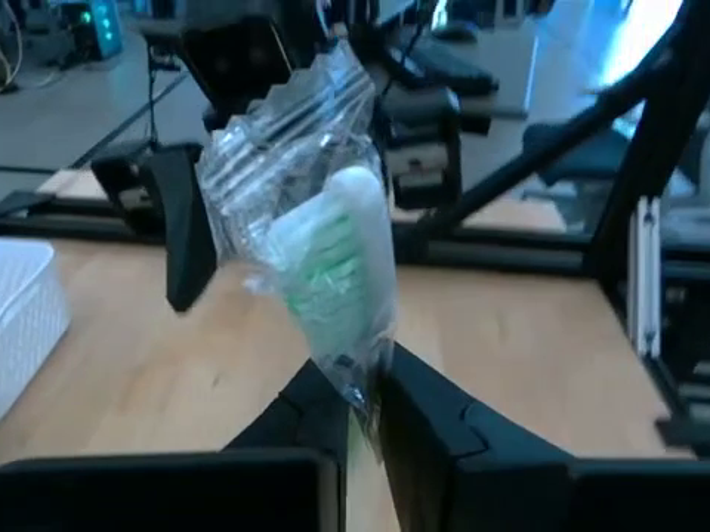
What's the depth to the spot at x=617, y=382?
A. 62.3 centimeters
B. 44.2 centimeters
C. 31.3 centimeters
B
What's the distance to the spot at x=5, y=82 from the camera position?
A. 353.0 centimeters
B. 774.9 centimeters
A
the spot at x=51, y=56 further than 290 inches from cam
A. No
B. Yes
A
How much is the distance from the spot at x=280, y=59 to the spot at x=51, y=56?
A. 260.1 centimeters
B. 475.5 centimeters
B
